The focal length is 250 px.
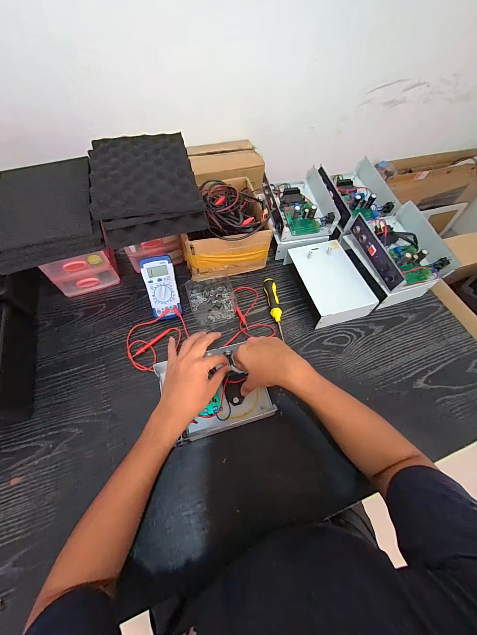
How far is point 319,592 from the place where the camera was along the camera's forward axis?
0.36 metres

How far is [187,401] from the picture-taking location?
0.38 m

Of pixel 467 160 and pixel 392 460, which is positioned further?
pixel 467 160

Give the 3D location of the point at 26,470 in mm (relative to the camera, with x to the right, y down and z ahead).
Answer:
(-371, 268, 434)

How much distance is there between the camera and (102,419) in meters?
0.48

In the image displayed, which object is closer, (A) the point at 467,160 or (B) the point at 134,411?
(B) the point at 134,411

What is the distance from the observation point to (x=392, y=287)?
55.3cm

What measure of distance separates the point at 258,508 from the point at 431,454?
1.144 ft

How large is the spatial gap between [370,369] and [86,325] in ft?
2.13

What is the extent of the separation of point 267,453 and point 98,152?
71.4cm

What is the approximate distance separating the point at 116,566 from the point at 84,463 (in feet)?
0.59

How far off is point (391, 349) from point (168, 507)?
21.50 inches

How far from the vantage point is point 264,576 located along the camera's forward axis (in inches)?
14.69

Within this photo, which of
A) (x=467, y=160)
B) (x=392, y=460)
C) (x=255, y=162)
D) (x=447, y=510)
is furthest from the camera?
(x=467, y=160)

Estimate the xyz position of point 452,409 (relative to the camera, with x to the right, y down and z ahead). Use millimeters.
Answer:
(444, 190, 514)

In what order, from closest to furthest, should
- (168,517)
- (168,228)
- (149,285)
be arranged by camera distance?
(168,517)
(168,228)
(149,285)

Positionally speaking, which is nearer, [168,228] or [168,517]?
[168,517]

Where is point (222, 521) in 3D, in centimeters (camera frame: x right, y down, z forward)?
(-2.6, 33.8, 41.1)

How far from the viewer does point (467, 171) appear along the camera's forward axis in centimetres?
136.4

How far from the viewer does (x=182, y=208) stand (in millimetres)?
477

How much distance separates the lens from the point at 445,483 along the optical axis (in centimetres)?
31.3

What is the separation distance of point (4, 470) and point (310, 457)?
543mm

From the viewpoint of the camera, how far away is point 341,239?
2.206ft
